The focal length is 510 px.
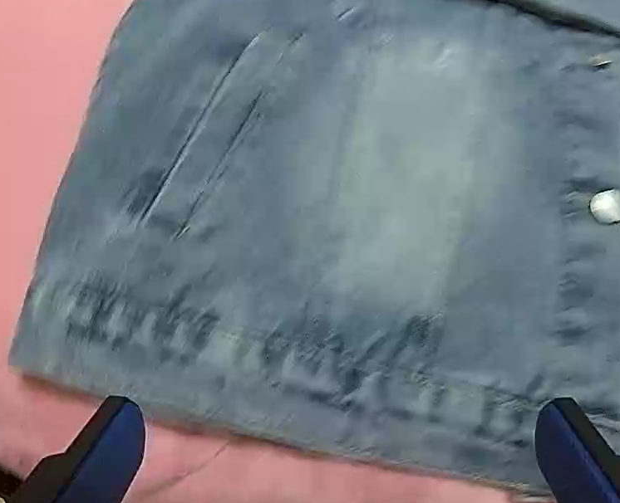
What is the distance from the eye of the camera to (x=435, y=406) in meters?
0.209

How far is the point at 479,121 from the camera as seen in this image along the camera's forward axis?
0.251 meters

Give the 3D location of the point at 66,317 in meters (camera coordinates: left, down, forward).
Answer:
(0.113, 0.030, 0.218)

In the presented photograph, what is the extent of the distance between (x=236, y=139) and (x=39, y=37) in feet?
0.642

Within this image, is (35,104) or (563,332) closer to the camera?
(563,332)

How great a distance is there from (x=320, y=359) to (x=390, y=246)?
0.060 meters

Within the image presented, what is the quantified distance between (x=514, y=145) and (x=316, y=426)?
0.169 meters

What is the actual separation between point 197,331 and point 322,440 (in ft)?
0.234

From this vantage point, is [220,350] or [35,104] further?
[35,104]

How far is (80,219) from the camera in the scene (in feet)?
0.775

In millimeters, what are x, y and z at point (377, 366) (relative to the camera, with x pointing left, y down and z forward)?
(-29, 49, 214)

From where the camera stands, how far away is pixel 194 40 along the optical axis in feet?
0.903

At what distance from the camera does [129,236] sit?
23.1cm

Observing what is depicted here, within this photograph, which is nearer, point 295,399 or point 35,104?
point 295,399

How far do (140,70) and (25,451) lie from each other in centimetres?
21.9

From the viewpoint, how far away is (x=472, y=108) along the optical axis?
0.254 m

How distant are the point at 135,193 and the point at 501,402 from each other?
196 millimetres

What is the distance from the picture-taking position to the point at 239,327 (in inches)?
8.65

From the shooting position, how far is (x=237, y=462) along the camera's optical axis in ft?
0.720

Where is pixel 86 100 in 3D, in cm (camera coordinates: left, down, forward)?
(13.9, -9.4, 28.9)

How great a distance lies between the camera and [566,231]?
22.9 cm
